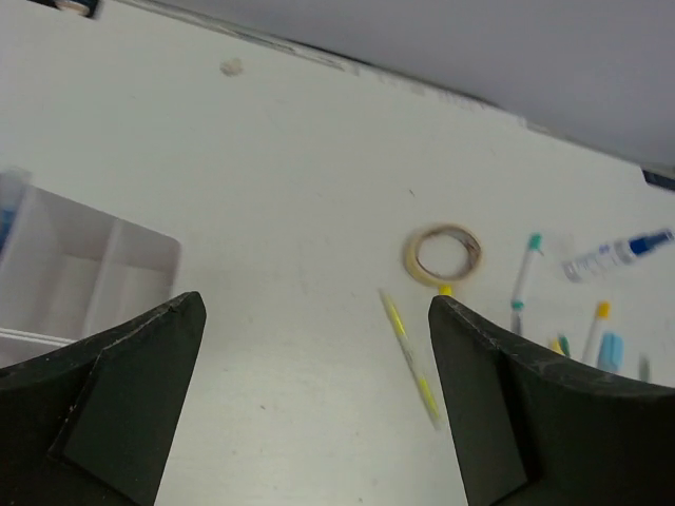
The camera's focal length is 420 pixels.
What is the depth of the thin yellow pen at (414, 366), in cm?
43.2
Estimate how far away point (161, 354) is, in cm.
11.5
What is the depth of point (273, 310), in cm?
40.9
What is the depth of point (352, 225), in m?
0.475
